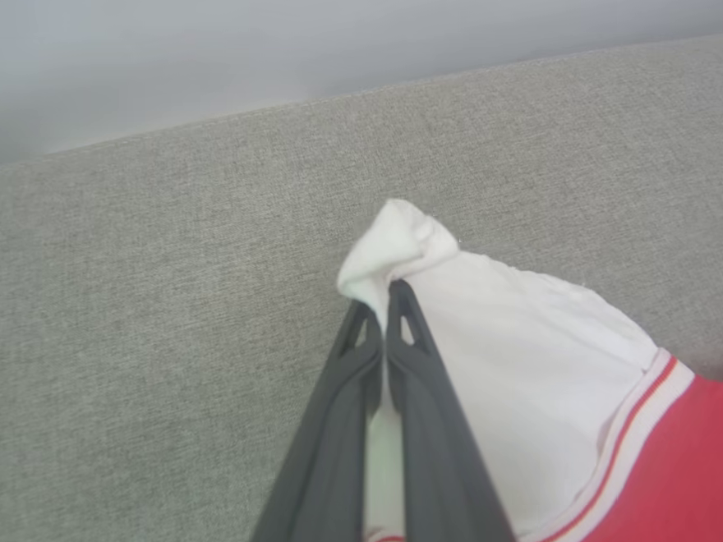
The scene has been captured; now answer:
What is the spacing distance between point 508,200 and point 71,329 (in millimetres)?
210

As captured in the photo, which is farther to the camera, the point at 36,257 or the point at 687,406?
the point at 36,257

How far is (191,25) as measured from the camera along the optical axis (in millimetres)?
319

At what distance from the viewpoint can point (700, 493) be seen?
0.498 feet

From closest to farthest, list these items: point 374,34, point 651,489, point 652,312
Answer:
point 651,489
point 652,312
point 374,34

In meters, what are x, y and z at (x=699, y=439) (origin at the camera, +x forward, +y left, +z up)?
(0.158, -0.147, -0.074)

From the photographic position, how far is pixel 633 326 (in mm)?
169

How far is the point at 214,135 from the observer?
0.725 ft

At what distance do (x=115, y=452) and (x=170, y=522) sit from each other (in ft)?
0.115

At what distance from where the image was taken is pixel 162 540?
0.155 meters

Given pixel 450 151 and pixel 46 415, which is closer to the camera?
pixel 46 415

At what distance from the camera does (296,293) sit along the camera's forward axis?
18.5 centimetres

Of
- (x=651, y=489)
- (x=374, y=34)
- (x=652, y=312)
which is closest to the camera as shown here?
(x=651, y=489)

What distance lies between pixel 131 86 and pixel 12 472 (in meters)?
0.293

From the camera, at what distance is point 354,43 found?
357 millimetres

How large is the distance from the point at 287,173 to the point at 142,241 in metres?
0.075

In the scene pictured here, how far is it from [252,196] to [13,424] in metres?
0.135

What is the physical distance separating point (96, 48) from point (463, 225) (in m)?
0.320

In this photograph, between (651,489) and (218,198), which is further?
(218,198)

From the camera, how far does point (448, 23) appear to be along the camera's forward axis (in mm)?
354

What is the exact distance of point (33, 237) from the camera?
0.199 m

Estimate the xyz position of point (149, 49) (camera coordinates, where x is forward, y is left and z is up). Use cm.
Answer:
(32.8, 16.9, 17.6)

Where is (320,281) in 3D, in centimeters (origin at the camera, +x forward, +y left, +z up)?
(18.7, 1.9, -0.5)
